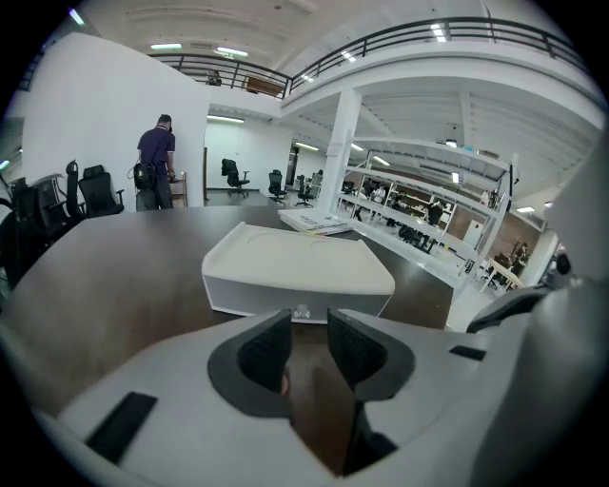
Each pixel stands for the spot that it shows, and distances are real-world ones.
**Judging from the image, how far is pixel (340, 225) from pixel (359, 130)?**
roughly 441.7 cm

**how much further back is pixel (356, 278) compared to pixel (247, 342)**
Pixel (356, 278) is farther by 12.6 cm.

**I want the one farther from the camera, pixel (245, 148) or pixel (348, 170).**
That's pixel (245, 148).

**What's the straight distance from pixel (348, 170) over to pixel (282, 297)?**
The distance is about 245.9 cm.

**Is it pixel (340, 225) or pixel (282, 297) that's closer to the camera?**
The nearer one is pixel (282, 297).

